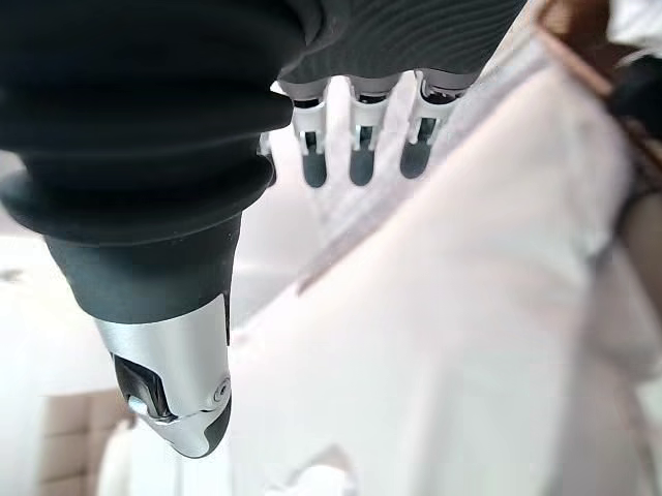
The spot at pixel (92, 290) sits 7 cm from the camera.
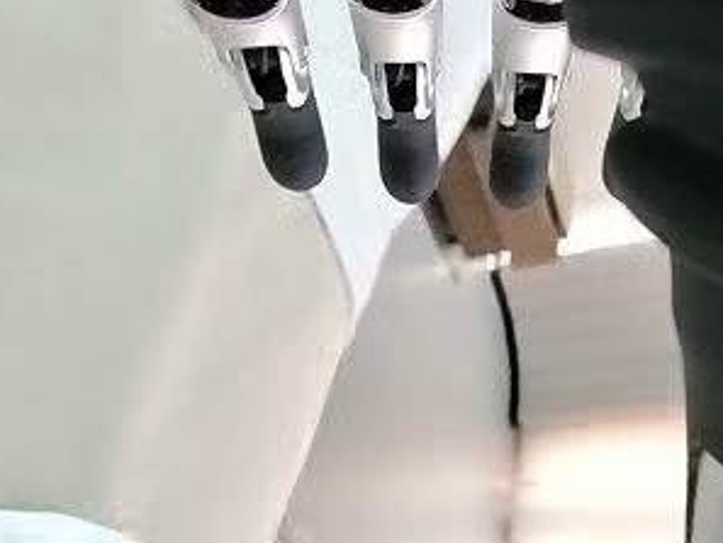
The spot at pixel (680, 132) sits 6 cm from the camera.
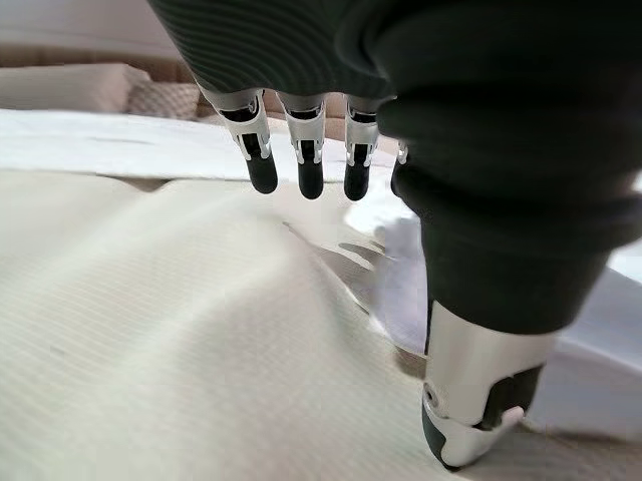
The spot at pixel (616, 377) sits 11 cm from the camera.
